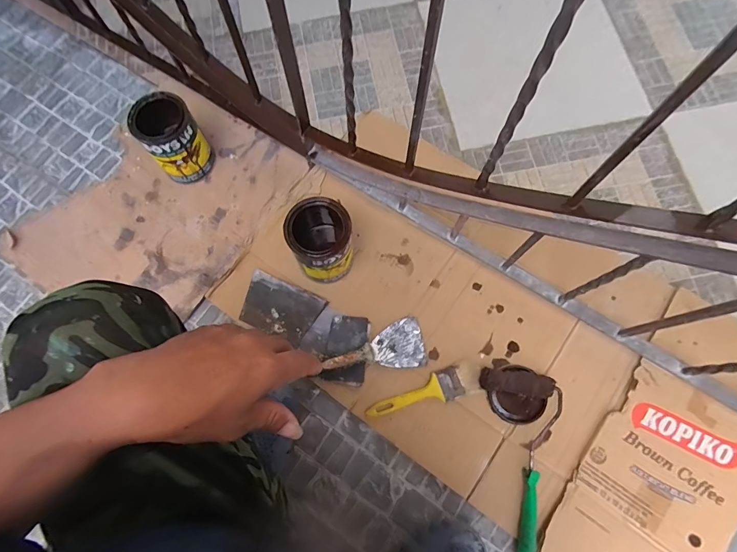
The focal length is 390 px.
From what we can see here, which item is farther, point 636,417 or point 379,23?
point 379,23

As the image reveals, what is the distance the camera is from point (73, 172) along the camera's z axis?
2.730 ft

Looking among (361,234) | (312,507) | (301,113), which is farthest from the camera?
(361,234)

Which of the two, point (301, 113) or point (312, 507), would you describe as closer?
point (312, 507)

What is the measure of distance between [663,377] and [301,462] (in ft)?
2.034

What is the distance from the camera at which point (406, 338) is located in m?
0.685

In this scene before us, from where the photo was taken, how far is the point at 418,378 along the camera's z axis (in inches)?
26.11

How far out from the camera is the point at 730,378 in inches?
28.42

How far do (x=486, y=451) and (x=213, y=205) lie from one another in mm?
688

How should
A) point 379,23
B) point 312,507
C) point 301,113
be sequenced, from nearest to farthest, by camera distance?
point 312,507
point 301,113
point 379,23

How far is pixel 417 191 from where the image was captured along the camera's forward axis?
2.136 feet

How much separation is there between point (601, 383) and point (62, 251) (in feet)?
3.383

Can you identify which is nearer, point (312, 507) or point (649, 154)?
point (312, 507)

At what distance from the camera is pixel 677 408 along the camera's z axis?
65.1 cm

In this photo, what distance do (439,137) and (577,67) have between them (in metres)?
0.372

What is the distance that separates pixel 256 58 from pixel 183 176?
0.349 metres

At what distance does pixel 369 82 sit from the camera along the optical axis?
0.900 m

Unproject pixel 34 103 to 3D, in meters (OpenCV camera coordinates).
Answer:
(-0.794, -0.407, 0.914)

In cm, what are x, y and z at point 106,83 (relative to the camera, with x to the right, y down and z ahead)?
(-62.3, -45.5, 92.4)

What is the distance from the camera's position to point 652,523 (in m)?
0.605

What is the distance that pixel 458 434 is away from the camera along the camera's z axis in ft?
2.100

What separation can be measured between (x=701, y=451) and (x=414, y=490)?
46.3 centimetres

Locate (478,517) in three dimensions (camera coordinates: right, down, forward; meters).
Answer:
(0.177, 0.391, 0.617)
